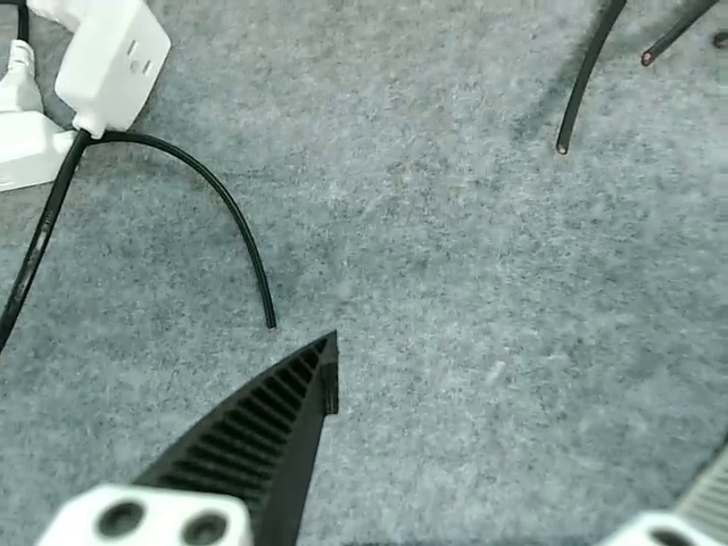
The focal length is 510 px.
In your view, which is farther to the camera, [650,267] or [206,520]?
[650,267]

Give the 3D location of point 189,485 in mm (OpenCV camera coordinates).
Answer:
(-27, 33, 81)

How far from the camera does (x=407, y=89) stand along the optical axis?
207mm

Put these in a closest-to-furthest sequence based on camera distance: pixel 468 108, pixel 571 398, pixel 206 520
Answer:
pixel 206 520, pixel 571 398, pixel 468 108

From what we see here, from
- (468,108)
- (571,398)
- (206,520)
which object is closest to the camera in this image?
(206,520)

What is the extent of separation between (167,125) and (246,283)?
77 millimetres

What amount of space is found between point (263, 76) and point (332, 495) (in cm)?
16.8

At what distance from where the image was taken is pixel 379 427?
0.188m

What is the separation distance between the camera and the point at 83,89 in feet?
0.625

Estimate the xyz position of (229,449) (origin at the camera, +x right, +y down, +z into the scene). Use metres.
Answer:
(-0.024, 0.031, 0.091)

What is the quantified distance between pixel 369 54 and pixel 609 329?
142 mm

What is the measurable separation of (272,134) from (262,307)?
7.1 cm

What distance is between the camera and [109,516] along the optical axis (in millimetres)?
73

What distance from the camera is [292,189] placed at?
0.678 feet

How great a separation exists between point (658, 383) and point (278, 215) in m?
0.152

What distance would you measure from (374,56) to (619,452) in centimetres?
17.5

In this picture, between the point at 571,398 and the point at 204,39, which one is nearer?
the point at 571,398

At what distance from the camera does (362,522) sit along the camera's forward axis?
18.3cm

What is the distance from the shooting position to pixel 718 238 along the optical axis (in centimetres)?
18.4

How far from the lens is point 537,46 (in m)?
0.203

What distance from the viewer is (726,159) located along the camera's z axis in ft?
0.615

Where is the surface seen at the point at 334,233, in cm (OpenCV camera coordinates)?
(-1.1, -1.6, 20.1)

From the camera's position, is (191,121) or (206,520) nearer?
(206,520)
